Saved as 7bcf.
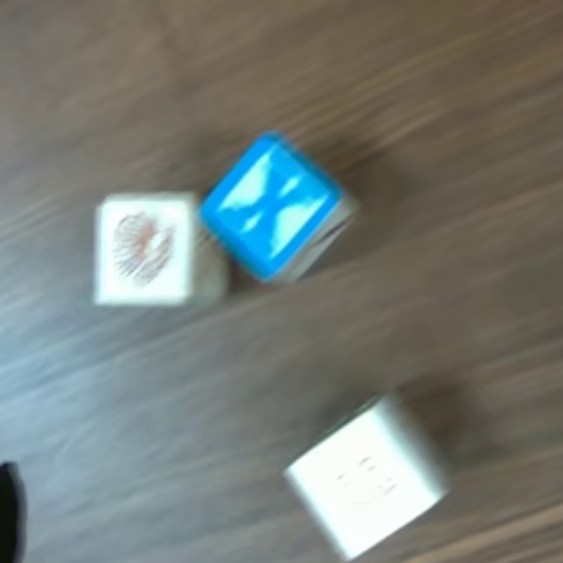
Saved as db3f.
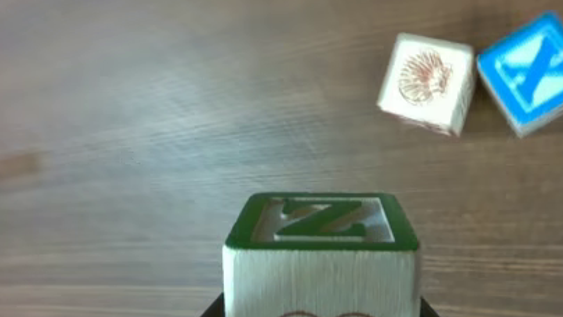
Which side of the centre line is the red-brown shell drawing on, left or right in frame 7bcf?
Left
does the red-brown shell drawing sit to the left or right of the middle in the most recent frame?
Right
